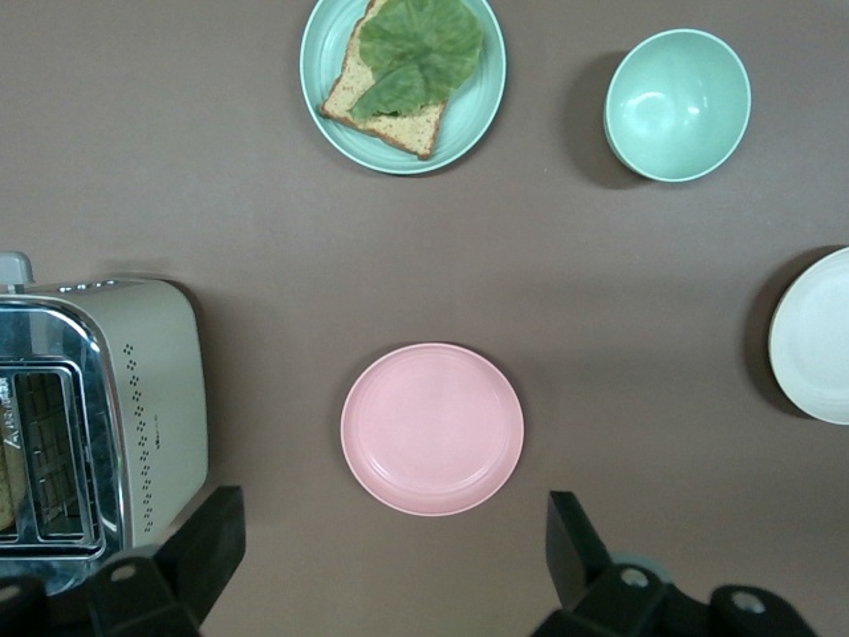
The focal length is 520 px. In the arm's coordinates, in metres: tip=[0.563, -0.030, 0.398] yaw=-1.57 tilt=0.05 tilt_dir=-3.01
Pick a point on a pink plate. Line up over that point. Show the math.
Pink plate: pixel (431, 414)
Spot straight below the gripper: (417, 331)
Offset right in the picture ≈ 0.014 m
Offset up in the picture ≈ -0.095 m
Picture right, in the arm's axes = (cos(yaw), sin(yaw)) = (cos(-1.57), sin(-1.57)) = (0.001, -1.000)
Picture up, in the arm's axes = (-sin(yaw), cos(yaw)) = (1.000, 0.001)
Move = offset right · picture right + offset up · picture up = 0.014 · (0.001, -1.000) + (-0.095) · (1.000, 0.001) = (-0.095, -0.014) m
New position = tip + move = (0.563, -0.030) + (-0.095, -0.014) = (0.468, -0.044) m
Distance to move = √((-0.095)² + (-0.014)²) = 0.096 m
Lined up to begin with (within 0.02 m)? 0.096 ≥ 0.02, so no
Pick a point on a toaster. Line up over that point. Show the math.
Toaster: pixel (104, 401)
Spot straight below the gripper: (417, 331)
Offset right in the picture ≈ -0.239 m
Offset up in the picture ≈ -0.023 m
Picture right, in the arm's axes = (cos(yaw), sin(yaw)) = (cos(-1.57), sin(-1.57)) = (0.001, -1.000)
Picture up, in the arm's axes = (-sin(yaw), cos(yaw)) = (1.000, 0.001)
Move = offset right · picture right + offset up · picture up = -0.239 · (0.001, -1.000) + (-0.023) · (1.000, 0.001) = (-0.023, 0.239) m
New position = tip + move = (0.563, -0.030) + (-0.023, 0.239) = (0.540, 0.209) m
Distance to move = √((-0.023)² + 0.239²) = 0.240 m
Lined up to begin with (within 0.02 m)? 0.240 ≥ 0.02, so no
